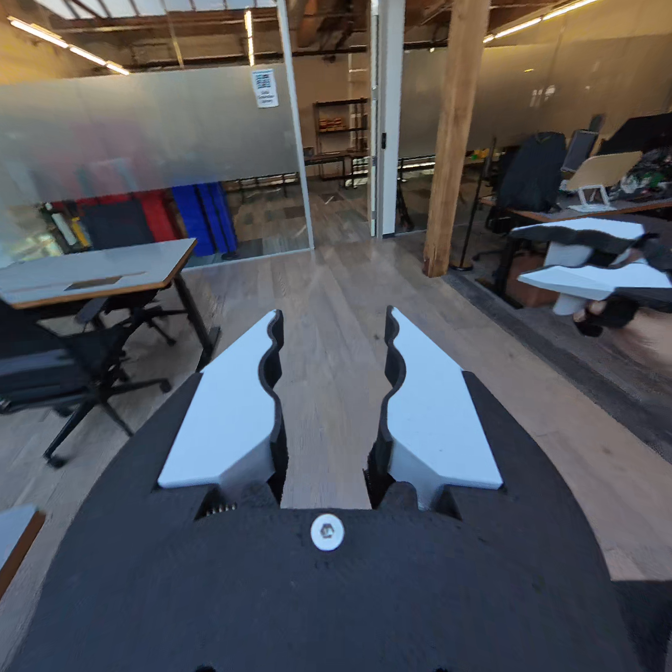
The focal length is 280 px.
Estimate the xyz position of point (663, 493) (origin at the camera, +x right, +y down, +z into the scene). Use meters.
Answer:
(1.349, 0.647, 1.160)

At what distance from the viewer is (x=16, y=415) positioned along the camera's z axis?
1800 millimetres

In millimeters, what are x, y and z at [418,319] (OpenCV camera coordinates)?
(672, -135, 2288)

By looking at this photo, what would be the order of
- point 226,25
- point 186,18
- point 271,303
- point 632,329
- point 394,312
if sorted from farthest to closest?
point 226,25, point 186,18, point 271,303, point 632,329, point 394,312

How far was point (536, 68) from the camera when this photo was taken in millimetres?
3170

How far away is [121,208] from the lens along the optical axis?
2.13m

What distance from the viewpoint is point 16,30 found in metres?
2.68

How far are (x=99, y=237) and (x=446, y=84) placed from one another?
283.8 cm

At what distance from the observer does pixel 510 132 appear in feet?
11.48

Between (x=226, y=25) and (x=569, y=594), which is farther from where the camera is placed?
(x=226, y=25)

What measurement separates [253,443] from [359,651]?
4.3 cm

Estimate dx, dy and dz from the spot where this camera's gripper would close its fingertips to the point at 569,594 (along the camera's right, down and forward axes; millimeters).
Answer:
(39, 56, -107)

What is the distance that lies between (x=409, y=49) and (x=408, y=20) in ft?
1.26

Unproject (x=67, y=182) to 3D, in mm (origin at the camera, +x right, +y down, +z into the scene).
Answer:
(-2761, -1572, 2894)

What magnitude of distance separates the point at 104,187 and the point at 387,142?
3.13m

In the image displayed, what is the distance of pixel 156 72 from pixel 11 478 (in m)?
3.32

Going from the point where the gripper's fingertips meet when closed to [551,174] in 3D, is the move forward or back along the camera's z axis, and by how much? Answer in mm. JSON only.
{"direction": "forward", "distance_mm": 1662}

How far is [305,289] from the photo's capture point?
287.9 cm

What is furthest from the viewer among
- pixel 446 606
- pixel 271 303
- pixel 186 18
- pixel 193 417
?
pixel 186 18

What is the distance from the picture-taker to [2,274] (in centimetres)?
176.0

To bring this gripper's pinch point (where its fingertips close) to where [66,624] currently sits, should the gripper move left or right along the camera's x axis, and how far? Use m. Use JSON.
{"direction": "left", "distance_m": 0.041}

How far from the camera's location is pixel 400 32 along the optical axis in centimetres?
272.6

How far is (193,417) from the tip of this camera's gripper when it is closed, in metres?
0.09

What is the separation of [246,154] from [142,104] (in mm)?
974

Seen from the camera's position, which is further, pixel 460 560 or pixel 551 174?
pixel 551 174

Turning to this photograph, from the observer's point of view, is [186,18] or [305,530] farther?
[186,18]

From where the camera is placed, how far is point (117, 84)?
2.56 m
